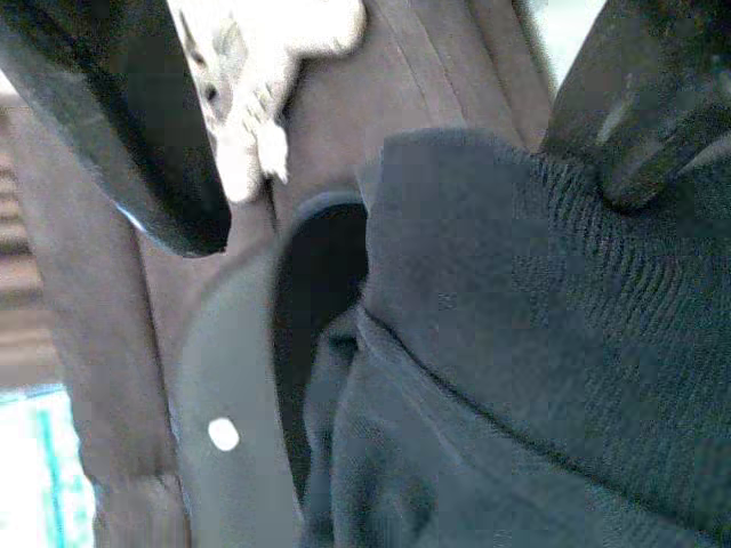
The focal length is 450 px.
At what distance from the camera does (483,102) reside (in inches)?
24.13

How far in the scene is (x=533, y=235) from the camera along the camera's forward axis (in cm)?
8.0

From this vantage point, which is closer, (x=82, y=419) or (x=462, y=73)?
(x=462, y=73)

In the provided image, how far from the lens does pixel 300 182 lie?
775mm

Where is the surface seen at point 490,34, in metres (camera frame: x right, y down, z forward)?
(0.189, -0.366, 0.684)

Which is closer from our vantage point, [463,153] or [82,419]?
[463,153]

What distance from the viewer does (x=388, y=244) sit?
10.5 centimetres

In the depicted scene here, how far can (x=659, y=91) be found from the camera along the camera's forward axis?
63 mm

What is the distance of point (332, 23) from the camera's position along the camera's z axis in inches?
23.43

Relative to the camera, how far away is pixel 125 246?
929 millimetres

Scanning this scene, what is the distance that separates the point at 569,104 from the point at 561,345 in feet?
0.14

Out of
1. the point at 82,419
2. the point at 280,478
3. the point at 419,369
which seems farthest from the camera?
the point at 82,419

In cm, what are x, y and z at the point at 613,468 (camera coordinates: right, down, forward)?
(4.1, 3.2, 7.5)

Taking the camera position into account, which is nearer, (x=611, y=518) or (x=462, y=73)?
(x=611, y=518)

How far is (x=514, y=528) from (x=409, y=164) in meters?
0.08

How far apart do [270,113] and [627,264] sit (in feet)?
2.53

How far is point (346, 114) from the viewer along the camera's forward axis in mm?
648

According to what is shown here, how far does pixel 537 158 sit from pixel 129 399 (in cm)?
97.1

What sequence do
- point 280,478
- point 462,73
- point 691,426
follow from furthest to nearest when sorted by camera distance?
1. point 462,73
2. point 280,478
3. point 691,426

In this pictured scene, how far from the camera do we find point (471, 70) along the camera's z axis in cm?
62.0

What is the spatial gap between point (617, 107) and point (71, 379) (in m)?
1.05

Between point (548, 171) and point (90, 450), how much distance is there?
1027mm

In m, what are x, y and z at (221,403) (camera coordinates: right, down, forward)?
(-0.111, 0.096, 0.350)
